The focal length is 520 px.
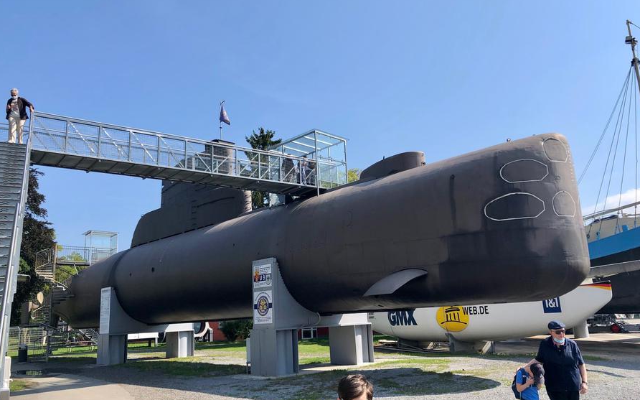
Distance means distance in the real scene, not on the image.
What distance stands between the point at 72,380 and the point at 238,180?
7767 mm

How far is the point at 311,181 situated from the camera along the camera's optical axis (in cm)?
1553

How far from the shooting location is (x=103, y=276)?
74.2 feet

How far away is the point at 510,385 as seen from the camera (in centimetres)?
1061

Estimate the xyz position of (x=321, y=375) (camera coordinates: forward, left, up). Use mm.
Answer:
(13714, -28, -4579)

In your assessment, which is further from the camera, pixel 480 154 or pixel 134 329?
pixel 134 329

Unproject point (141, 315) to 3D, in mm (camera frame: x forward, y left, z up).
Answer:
(20693, 7048, -4566)

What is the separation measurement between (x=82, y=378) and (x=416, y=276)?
36.7ft

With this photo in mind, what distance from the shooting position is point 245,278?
1522cm

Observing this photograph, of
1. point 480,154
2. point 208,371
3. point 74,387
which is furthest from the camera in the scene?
point 208,371

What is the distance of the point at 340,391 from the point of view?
2628mm

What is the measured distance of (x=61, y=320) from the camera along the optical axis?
2852 centimetres

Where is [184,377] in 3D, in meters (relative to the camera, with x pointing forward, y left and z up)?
(15.18, 3.92, -5.14)

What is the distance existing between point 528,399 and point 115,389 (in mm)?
10937

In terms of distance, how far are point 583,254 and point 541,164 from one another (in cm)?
194

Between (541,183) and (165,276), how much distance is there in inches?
515

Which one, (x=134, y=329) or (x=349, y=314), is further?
(x=134, y=329)

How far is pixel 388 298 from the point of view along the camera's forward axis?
1195 cm

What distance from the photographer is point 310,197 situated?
595 inches

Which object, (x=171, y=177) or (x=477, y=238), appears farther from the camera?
(x=171, y=177)

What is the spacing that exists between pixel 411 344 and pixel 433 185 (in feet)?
44.9

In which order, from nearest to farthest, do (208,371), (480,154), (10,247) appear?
(10,247) → (480,154) → (208,371)

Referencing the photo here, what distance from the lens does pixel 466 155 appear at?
11.6 m
